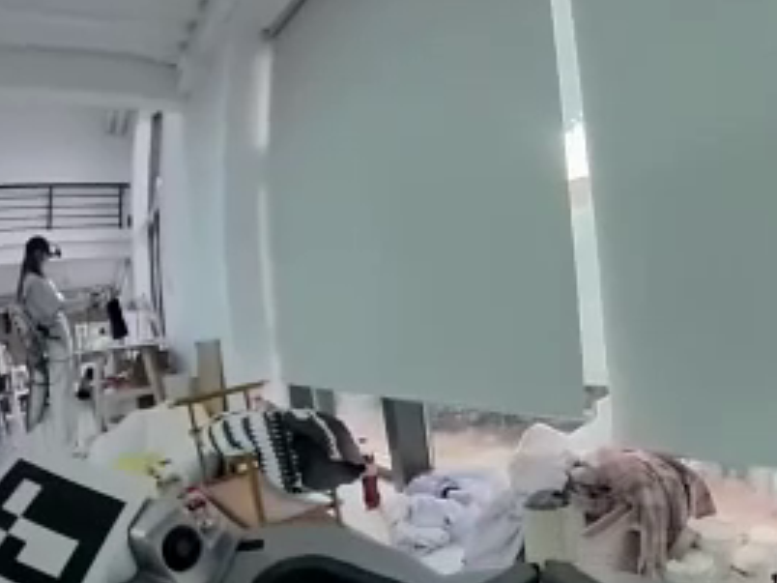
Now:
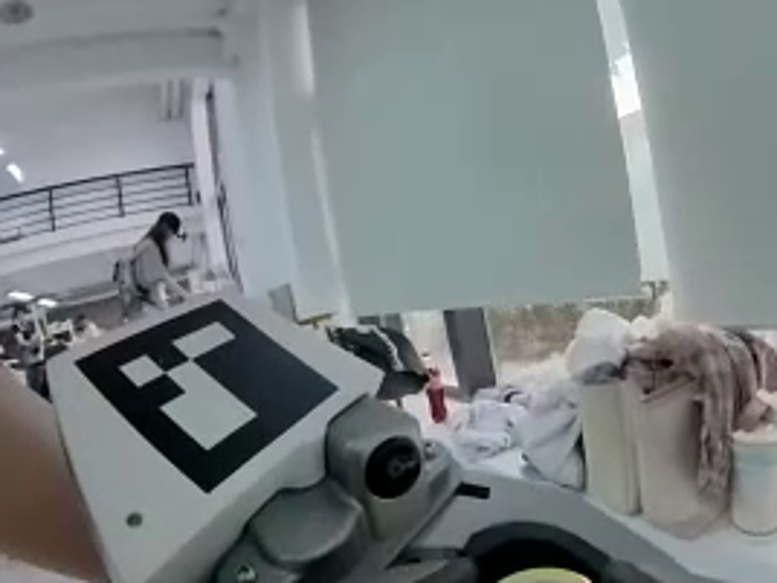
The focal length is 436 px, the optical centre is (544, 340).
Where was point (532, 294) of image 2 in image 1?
[474, 401]
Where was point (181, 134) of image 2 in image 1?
[121, 152]
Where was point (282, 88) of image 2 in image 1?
[235, 137]
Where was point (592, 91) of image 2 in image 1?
[552, 220]
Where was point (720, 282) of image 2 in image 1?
[657, 403]
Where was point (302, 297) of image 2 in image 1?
[232, 358]
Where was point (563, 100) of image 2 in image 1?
[523, 222]
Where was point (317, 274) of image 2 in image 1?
[250, 335]
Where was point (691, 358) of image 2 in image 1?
[629, 489]
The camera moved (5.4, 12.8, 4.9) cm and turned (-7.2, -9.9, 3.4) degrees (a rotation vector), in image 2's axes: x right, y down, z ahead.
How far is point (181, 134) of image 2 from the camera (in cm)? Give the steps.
Match in image 1: (121, 152)
Lens distortion: too large to triangulate
Depth by eye: about 537.4 cm
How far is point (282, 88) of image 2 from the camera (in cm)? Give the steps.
Match in image 1: (235, 137)
Lens distortion: too large to triangulate
Depth by eye: about 182.1 cm
